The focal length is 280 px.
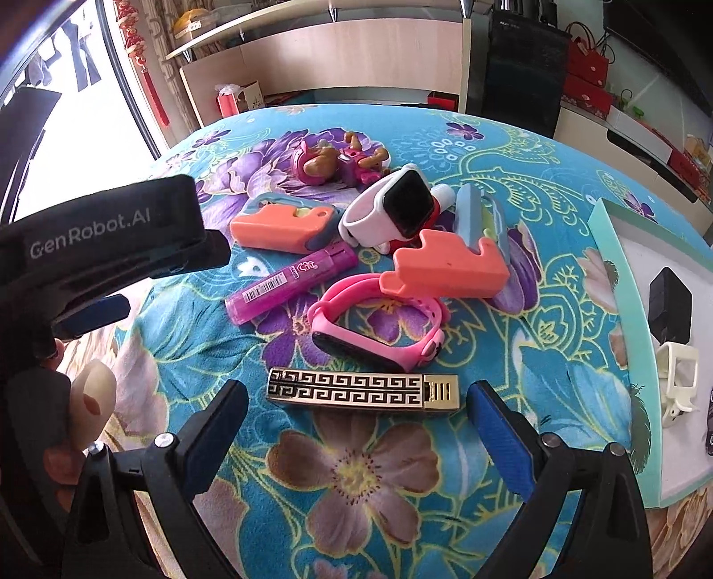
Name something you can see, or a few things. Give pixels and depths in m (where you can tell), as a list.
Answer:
- white smartwatch (392, 212): 0.139 m
- gold patterned bar (362, 391): 0.105 m
- black box (671, 303)
- magenta tube (290, 285): 0.147 m
- pink wristband (379, 328): 0.140 m

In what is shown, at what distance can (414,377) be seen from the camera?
106mm

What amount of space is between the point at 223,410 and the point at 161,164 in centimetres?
42.9

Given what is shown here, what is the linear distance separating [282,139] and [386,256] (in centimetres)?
23.2

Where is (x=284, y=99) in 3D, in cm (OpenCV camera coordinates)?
(-39.0, -114.0, 115.0)

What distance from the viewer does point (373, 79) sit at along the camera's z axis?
1010 millimetres

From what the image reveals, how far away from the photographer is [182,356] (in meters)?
0.137

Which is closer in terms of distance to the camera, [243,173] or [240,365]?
[240,365]

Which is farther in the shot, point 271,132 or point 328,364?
point 271,132

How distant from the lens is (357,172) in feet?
0.644

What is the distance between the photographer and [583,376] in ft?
0.359

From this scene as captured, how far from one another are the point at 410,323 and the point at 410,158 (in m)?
0.168

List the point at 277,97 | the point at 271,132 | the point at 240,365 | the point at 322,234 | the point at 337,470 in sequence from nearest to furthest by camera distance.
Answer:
the point at 337,470
the point at 240,365
the point at 322,234
the point at 271,132
the point at 277,97

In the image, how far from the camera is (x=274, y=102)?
114.3 cm

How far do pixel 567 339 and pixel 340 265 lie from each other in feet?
0.463

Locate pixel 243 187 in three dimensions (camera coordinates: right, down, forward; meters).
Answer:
(-0.106, -0.113, 0.225)

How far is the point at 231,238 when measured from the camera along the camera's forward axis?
18.9 cm

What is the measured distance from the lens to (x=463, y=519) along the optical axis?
0.275 feet
